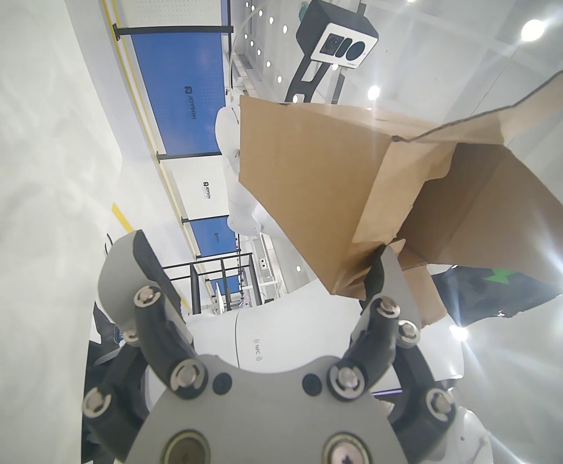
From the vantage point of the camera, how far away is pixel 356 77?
429.4cm

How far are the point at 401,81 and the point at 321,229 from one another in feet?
16.68

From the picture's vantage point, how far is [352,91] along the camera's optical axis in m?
4.47

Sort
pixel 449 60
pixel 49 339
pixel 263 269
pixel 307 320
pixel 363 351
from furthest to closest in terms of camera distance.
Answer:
pixel 263 269 → pixel 449 60 → pixel 307 320 → pixel 49 339 → pixel 363 351

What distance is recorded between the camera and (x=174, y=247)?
321.6 centimetres

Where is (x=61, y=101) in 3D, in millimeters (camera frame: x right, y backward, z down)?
(-295, -272, -192)

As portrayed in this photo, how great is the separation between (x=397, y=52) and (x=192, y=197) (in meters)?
4.48

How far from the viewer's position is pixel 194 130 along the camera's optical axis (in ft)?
9.18

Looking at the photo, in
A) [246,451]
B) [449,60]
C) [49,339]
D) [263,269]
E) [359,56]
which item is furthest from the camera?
[263,269]

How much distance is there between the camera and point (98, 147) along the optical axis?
379 millimetres

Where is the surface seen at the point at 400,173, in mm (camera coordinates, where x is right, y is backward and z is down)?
(51, -80, -24)

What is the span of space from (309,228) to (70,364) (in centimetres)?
32.8

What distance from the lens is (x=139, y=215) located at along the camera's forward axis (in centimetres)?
207.0

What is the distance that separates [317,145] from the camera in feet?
0.33

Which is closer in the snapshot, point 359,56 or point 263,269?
point 359,56

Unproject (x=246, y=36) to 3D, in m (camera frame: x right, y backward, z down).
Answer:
(-0.578, -5.136, -5.128)

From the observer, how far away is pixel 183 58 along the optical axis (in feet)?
7.06

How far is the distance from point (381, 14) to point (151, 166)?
4814 mm

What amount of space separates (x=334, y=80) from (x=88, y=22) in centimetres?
503.7

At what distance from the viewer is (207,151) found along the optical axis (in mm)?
3085

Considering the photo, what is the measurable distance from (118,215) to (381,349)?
2.01 meters

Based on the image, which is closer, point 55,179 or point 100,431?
point 100,431
